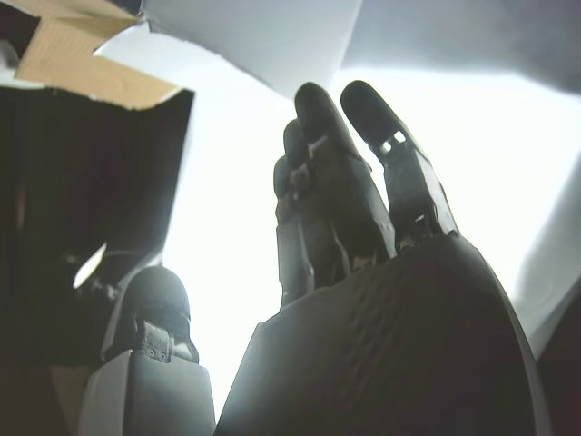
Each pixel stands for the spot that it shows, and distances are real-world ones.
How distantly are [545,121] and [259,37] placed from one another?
227 millimetres

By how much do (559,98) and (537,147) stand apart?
0.134ft

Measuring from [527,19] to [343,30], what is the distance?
0.167 metres

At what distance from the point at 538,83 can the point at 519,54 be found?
3.2 cm

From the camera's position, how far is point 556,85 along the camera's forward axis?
23.3 cm

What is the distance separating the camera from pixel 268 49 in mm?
176

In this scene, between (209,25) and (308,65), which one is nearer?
(209,25)

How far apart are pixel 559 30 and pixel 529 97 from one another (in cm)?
5.8

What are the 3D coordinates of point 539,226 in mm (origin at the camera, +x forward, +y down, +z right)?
(232, -4, 179)

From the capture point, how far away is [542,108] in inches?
9.31

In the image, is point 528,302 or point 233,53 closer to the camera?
point 233,53

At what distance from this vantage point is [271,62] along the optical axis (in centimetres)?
18.1

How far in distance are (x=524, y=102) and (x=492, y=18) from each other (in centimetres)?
8.7

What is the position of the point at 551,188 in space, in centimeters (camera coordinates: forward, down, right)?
(22.9, -3.4, 18.6)

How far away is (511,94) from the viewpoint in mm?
251

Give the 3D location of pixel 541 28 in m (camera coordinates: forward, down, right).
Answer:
(0.242, -0.169, 0.192)

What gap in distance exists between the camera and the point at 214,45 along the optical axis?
15.2 centimetres

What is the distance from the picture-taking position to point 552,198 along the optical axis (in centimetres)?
22.9

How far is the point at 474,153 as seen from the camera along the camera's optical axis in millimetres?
265

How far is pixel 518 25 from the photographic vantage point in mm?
251
